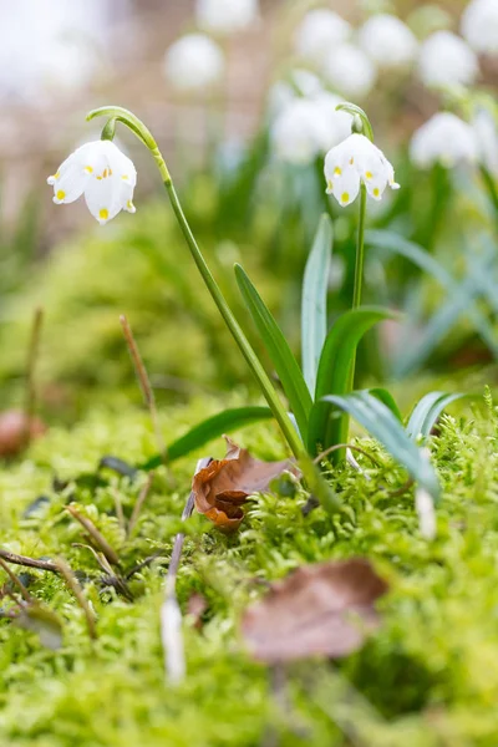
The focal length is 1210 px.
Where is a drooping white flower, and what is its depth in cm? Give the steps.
Pixel: (96, 179)
Opposite edges: (56, 172), (133, 188)
Size in the image = √((133 - 56)² + (188 - 172)²) = 79 px
Real size ≈ 2.3 cm
Depth = focal length · real size / size in the image = 1210 · 2.3 / 79 = 35.2 cm
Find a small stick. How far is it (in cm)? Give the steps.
Pixel: (171, 601)
Opposite edges: (168, 679), (201, 460)
Size in the image = √((201 - 168)² + (679 - 460)²) = 221 px
Real size ≈ 5.4 cm
Depth = focal length · real size / size in the image = 1210 · 5.4 / 221 = 29.6 cm
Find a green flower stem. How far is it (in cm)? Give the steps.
Pixel: (209, 277)
Opposite edges: (120, 107), (301, 453)
Size in the image = √((301 - 120)² + (453 - 107)²) = 390 px
Real size ≈ 11.6 cm
Depth = focal length · real size / size in the image = 1210 · 11.6 / 390 = 36.0 cm
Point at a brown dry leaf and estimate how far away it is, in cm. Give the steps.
Pixel: (315, 611)
Opposite edges: (247, 643), (385, 582)
Size in the image = √((385 - 247)² + (643 - 582)²) = 151 px
Real size ≈ 3.6 cm
Depth = focal length · real size / size in the image = 1210 · 3.6 / 151 = 28.8 cm
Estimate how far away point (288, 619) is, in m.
0.28
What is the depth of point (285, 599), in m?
0.29
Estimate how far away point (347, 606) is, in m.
0.29
